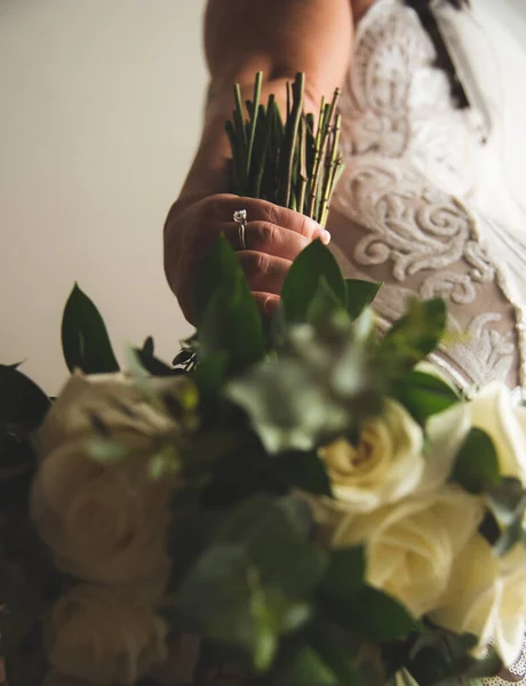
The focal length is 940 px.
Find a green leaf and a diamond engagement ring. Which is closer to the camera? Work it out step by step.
Green leaf: pixel (234, 605), depth ≈ 32.0 cm
Diamond engagement ring: pixel (241, 226), depth ≈ 56.1 cm
Compare the depths: 32.0 < 56.1
Closer: green leaf
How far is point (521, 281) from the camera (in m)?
0.684
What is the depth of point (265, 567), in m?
0.327
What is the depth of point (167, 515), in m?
0.353
